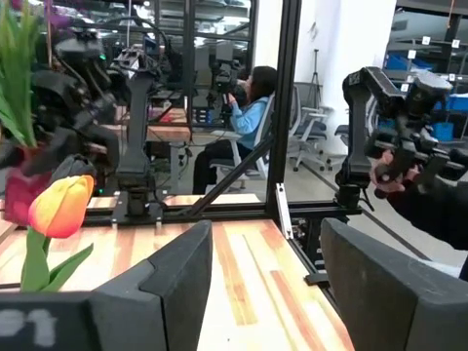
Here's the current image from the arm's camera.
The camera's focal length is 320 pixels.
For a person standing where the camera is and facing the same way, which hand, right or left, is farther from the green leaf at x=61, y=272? Right.
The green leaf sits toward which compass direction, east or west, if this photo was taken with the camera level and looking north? West.
